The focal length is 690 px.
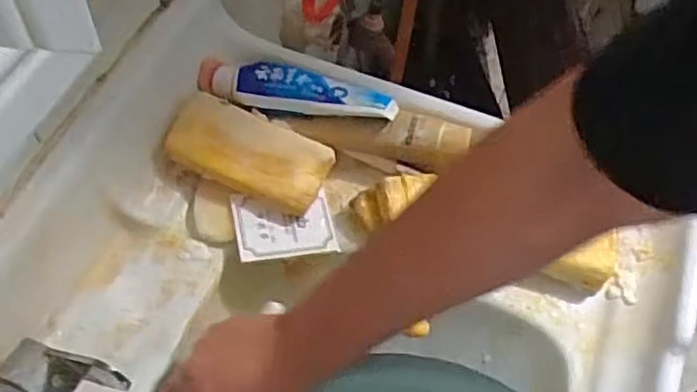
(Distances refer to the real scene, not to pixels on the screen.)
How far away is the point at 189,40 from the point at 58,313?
0.800ft

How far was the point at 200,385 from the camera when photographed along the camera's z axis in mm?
463

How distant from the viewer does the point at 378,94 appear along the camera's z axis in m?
0.587

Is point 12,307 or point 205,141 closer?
point 12,307

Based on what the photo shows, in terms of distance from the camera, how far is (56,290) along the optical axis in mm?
511

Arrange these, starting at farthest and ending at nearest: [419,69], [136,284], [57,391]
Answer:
[419,69] > [136,284] > [57,391]

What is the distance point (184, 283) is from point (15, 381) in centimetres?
15.6

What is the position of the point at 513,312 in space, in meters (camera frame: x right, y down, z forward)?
(0.131, 0.092, 0.549)

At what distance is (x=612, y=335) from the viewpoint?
0.538 metres

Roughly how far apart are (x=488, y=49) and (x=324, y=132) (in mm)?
1145

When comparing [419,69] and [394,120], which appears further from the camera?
[419,69]

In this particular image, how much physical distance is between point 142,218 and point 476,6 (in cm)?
130.9

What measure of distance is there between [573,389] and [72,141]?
41.4cm

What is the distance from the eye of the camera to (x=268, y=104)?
0.595 m

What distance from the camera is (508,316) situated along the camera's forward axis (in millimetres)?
550

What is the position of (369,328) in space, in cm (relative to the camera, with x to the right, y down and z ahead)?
(1.3, 8.3, 43.6)

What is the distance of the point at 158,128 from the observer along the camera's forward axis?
561mm

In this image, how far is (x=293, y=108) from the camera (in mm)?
587

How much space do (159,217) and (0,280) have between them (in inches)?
5.25

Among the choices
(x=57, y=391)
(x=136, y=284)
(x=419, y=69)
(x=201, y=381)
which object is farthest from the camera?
(x=419, y=69)

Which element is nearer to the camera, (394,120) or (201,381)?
(201,381)

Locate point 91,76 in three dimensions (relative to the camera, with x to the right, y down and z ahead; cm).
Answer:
(-19.2, -8.9, 51.9)

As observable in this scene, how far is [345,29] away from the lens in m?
0.657
